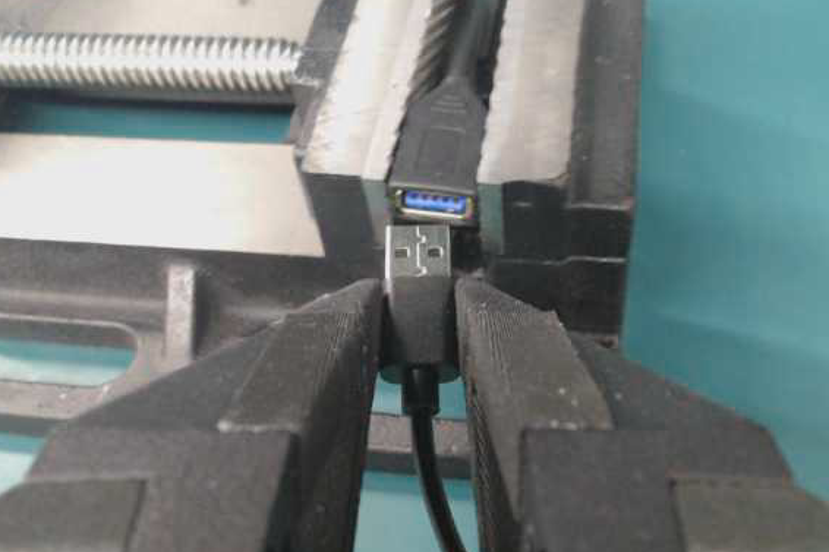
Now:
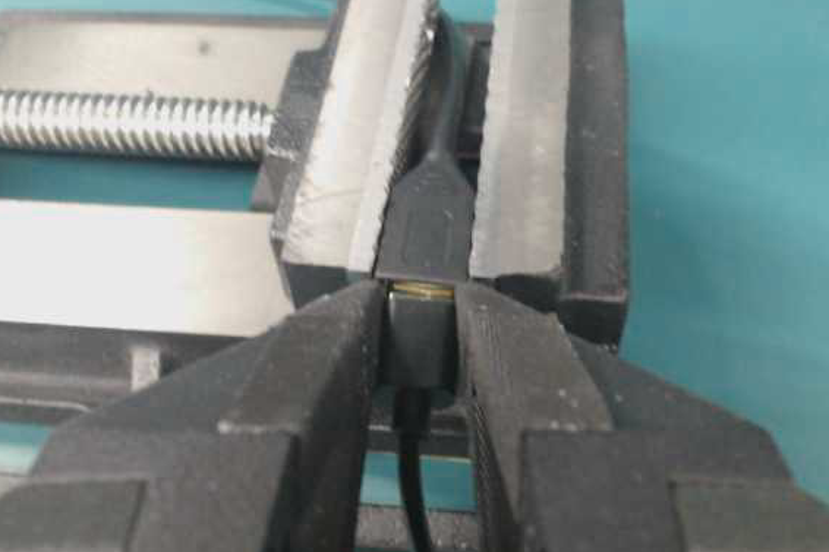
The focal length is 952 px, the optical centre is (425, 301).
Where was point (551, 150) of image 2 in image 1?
[562, 71]
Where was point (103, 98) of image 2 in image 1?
[145, 39]
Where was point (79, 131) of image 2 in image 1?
[123, 69]
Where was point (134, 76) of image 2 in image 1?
[178, 26]
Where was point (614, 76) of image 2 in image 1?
[630, 9]
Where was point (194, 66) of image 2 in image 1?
[233, 15]
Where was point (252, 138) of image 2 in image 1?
[283, 74]
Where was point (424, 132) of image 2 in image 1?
[445, 64]
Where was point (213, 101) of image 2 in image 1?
[246, 39]
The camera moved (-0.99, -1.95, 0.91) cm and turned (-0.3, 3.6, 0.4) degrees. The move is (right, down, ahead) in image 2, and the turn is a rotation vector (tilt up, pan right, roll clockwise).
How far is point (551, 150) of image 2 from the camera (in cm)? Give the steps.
Match in image 1: (562, 71)
Lens distortion: small
Without the rotation = (562, 71) rotated by (0.3, -3.6, -0.4) degrees = (500, 67)
Disparity in y = 67 - 150 = -83 px
Pixels from centre = 67 - 301 = -234 px
Depth = (focal length * move down - pixels from centre * move ahead) / disparity = (952 * (-1.95) - (-234) * 0.91) / (-83) = (-1856.4 - (-212.94)) / (-83) = -1643.46 / (-83) = 19.8 cm
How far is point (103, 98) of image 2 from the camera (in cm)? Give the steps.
Match in image 1: (145, 39)
Lens distortion: small
Without the rotation = (145, 39) rotated by (0.3, -3.6, -0.4) degrees = (76, 30)
Disparity in y = 30 - 98 = -68 px
Pixels from centre = 30 - 301 = -271 px
Depth = (focal length * move down - pixels from centre * move ahead) / disparity = (952 * (-1.95) - (-271) * 0.91) / (-68) = (-1856.4 - (-246.61)) / (-68) = -1609.79 / (-68) = 23.7 cm
